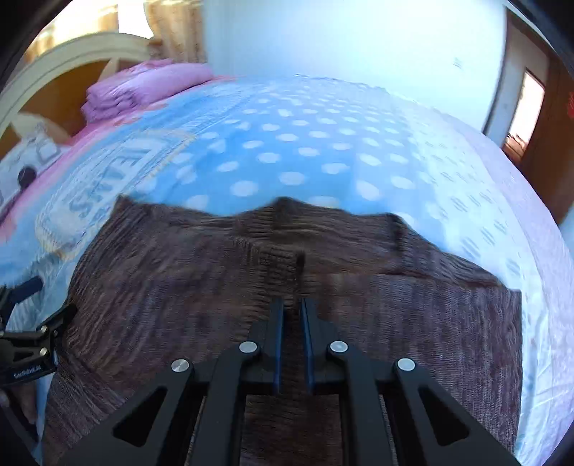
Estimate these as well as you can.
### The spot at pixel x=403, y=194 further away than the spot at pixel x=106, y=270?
yep

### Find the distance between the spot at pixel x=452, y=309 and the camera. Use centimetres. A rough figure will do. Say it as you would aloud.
thirteen centimetres

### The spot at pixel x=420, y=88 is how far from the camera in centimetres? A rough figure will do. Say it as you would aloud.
one hundred twenty-two centimetres

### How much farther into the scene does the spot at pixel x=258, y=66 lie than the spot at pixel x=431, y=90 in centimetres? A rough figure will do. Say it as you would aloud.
twenty-nine centimetres

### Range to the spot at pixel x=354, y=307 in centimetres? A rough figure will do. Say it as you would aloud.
thirteen centimetres

